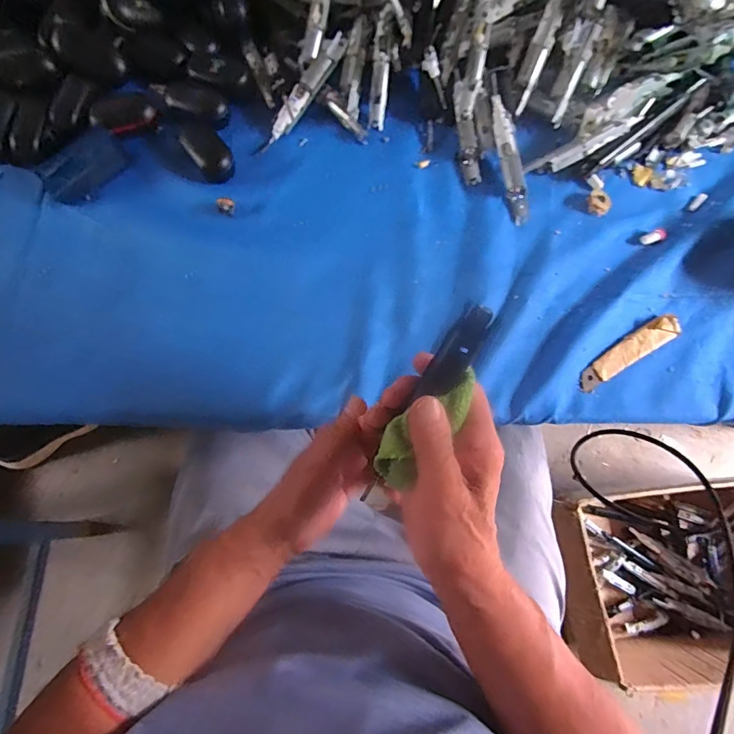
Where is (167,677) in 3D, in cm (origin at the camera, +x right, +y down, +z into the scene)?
(-13.7, 21.3, 30.3)

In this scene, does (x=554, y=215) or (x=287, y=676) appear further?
(x=554, y=215)

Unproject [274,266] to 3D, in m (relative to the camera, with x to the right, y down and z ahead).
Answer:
(-0.087, -0.095, 0.425)

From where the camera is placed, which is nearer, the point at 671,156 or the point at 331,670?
the point at 331,670

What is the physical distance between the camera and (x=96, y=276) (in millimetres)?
425

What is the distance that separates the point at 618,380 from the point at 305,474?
11.30 inches

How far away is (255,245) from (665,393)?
0.398 meters

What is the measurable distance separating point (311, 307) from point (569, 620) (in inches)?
28.55

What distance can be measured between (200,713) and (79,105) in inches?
21.18

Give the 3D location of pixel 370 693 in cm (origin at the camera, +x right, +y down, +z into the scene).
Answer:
(0.3, 21.6, 28.8)

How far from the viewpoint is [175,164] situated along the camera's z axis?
44.0cm

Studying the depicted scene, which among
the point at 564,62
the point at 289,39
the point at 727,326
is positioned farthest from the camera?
the point at 289,39

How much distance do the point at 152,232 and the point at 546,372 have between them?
15.19 inches

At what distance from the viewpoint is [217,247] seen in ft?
1.398

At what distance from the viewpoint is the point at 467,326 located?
252 millimetres

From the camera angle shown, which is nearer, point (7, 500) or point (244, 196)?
point (244, 196)

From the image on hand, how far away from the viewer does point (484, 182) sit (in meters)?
0.445

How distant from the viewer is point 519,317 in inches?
15.88

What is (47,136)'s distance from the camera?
0.444m

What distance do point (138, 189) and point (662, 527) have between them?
42.13 inches

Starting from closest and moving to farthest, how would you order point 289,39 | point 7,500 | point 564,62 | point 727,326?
point 727,326 < point 564,62 < point 289,39 < point 7,500

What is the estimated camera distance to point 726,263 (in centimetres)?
41.6

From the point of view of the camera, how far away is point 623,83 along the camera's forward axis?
451mm
